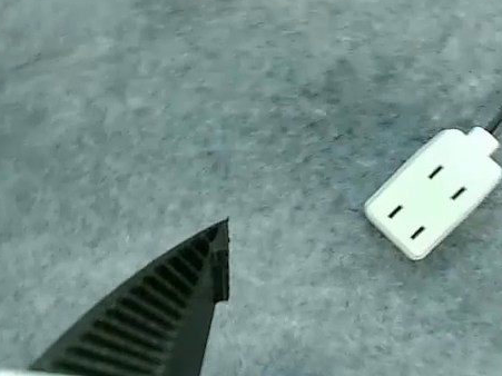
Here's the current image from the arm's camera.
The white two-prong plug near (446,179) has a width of 3.0 cm.
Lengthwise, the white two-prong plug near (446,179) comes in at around 5.7 cm.
